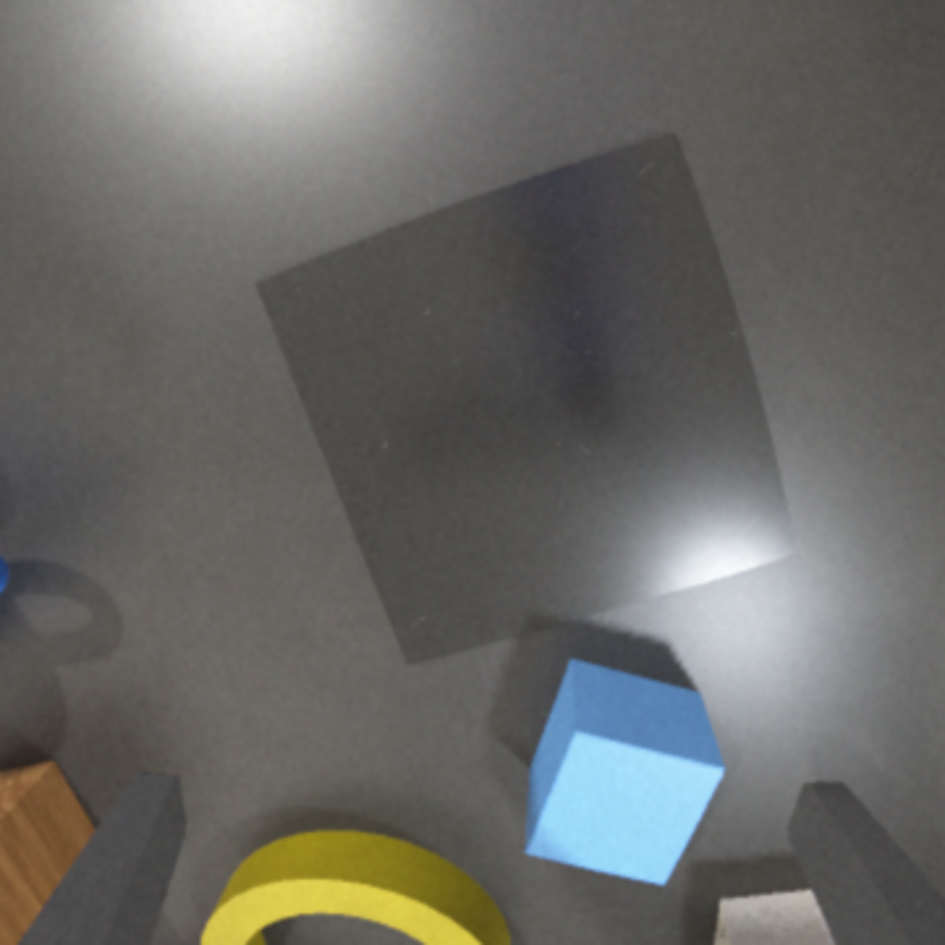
remaining gripper advance to the tile at x=537, y=401?
About 0.103 m.
remaining gripper advance to the block at x=621, y=773?
About 0.061 m.
remaining gripper advance to the roll of tape at x=375, y=891?
About 0.081 m.
remaining gripper advance to pixel x=302, y=181?
About 0.117 m.
Determine whether the gripper is lined up with the tile at x=537, y=401 to a tolerance of 0.02 m. Yes or no?
No.
You're trying to reach the block at x=621, y=773. Move left or right?
Right.
Before grasping the roll of tape at x=375, y=891, does the gripper need to go left? Yes or no?
Yes.
Gripper needs to face pixel x=302, y=181. What's the shift across and up/down?
0.041 m to the left and 0.090 m up.
